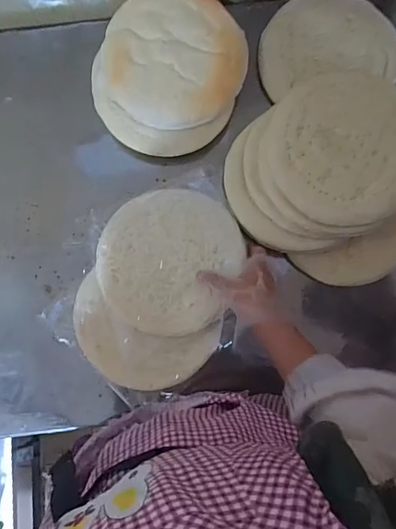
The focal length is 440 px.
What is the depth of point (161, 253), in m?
0.60
